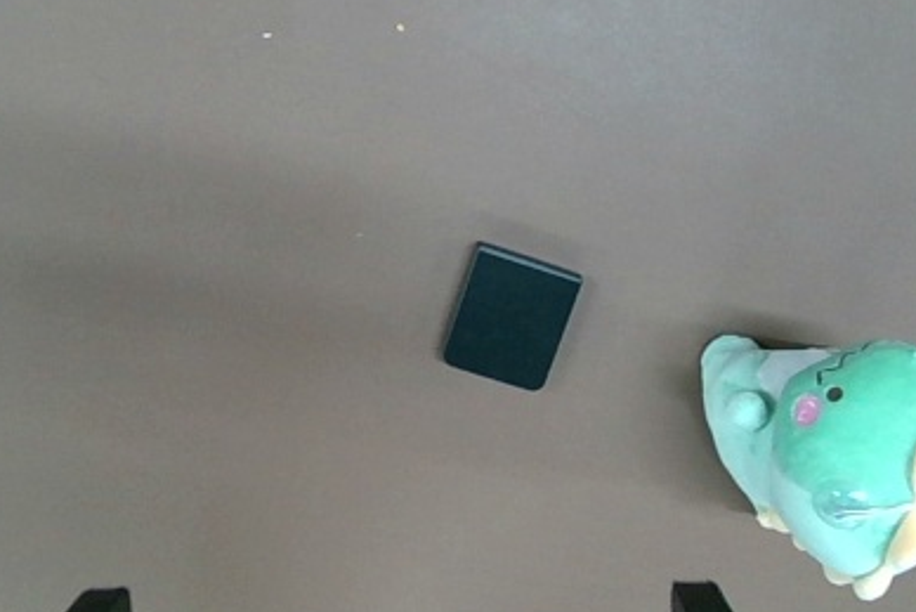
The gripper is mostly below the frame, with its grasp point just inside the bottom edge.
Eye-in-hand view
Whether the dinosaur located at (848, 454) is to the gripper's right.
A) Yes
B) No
A
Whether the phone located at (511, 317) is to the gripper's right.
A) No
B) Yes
B
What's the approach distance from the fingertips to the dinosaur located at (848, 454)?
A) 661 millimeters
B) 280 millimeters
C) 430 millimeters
B
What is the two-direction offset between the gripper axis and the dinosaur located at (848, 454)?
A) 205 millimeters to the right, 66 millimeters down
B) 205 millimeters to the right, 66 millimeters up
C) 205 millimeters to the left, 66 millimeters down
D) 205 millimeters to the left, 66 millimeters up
A
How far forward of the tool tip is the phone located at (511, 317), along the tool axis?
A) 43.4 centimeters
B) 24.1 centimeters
A
